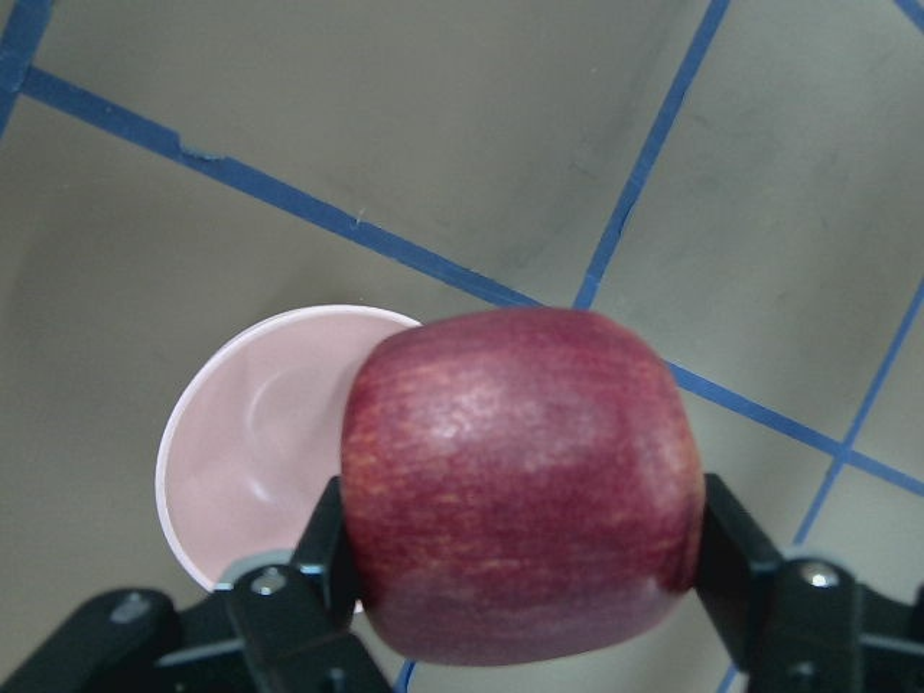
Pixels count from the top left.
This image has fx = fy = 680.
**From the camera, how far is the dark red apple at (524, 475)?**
~12.1 centimeters

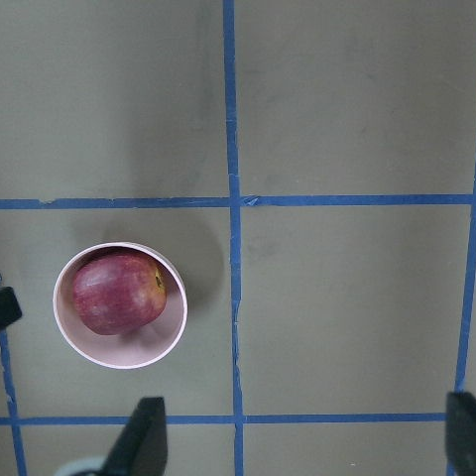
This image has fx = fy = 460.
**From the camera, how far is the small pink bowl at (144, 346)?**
~44.2 centimeters

